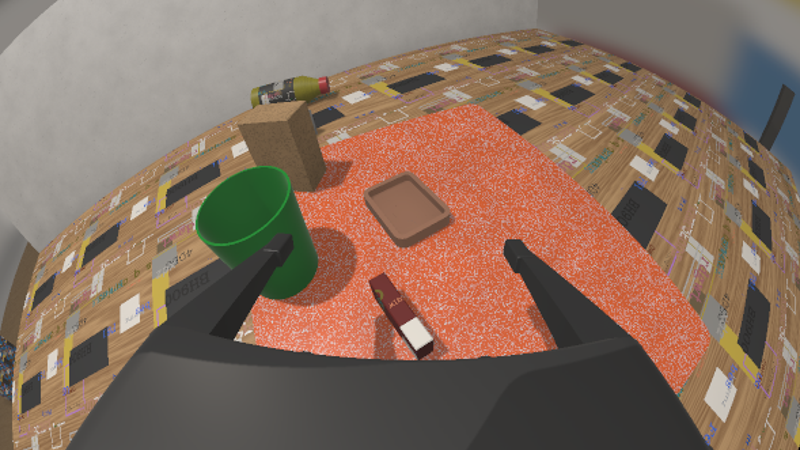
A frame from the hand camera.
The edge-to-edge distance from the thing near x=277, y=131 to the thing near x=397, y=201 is 61 mm.
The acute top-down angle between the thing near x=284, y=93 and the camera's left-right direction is 7°.
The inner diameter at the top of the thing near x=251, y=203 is 73 mm.
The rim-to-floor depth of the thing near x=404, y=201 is 8 mm.
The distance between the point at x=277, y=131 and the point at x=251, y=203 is 72 mm.
